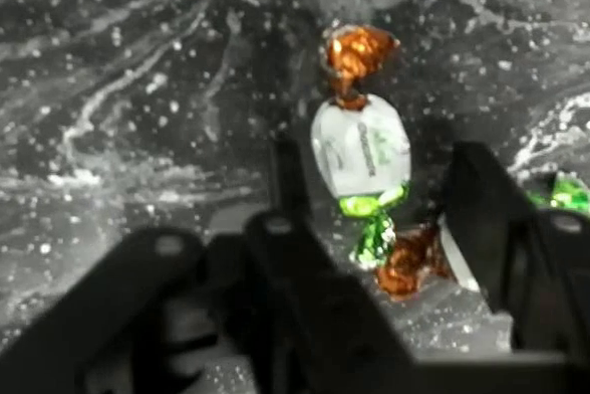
For the white sweet at pixel (357, 136), the width is 2 cm.
Looking through the camera, the white sweet at pixel (357, 136) is about 16 cm away.
